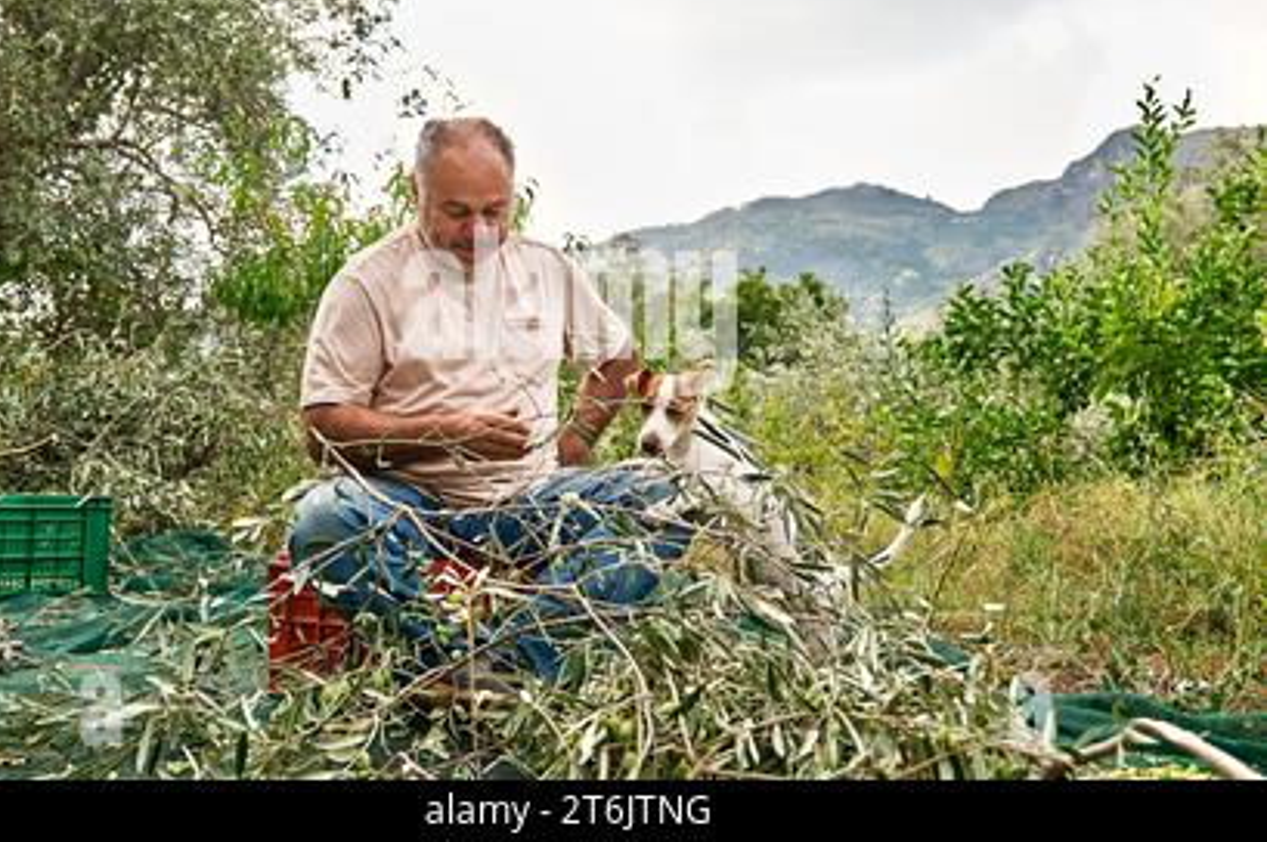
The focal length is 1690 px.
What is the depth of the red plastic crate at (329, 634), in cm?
268.2
